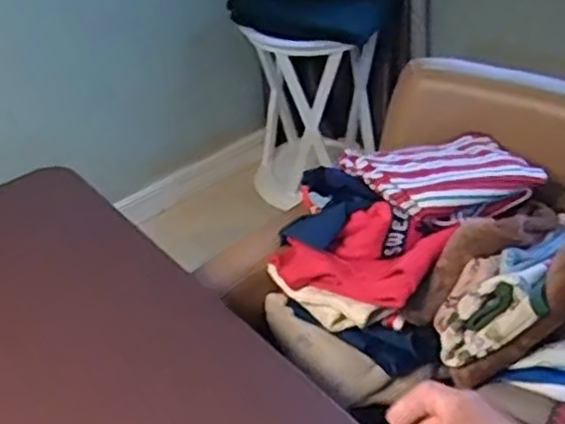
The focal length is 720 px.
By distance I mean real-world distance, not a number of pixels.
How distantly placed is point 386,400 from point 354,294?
0.146m

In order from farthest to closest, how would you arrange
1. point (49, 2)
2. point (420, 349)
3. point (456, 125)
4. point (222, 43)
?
point (222, 43) → point (49, 2) → point (456, 125) → point (420, 349)

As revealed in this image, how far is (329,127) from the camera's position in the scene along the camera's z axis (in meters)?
2.250

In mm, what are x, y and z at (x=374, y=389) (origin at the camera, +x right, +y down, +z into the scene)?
(120, 233, 943)

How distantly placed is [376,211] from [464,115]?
26.8cm

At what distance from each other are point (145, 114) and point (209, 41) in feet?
0.959

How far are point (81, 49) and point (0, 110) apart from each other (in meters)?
0.287

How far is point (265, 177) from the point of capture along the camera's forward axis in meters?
2.294

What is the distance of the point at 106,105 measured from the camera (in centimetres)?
209.5

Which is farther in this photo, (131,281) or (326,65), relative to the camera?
(326,65)

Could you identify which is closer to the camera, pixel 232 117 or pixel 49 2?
pixel 49 2

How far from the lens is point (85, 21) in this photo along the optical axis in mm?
1992

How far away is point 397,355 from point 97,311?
40.6 centimetres

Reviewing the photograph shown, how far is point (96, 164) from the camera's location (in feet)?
6.925

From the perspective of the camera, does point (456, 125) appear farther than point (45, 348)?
Yes

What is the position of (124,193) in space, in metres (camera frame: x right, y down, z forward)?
(-0.484, -0.056, 2.179)

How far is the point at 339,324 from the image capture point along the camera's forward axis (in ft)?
3.139

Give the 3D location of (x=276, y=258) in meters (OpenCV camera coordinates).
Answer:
(-0.009, 0.066, 1.022)

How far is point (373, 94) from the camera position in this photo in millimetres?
2165

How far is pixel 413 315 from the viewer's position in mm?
965

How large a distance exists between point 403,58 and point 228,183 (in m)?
0.663

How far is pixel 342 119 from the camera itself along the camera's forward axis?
2238 millimetres

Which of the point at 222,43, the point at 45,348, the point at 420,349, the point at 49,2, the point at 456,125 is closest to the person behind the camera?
the point at 45,348
